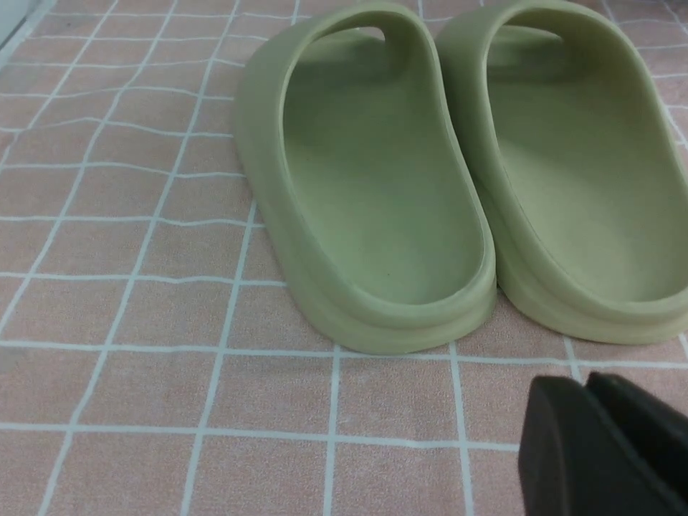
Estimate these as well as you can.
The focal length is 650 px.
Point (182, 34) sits 481 mm from the camera.
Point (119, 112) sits 402 mm from the camera.
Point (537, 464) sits 109 mm from the camera.
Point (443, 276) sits 270 mm from the camera.
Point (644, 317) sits 256 mm from the camera.
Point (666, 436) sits 96 mm from the camera.
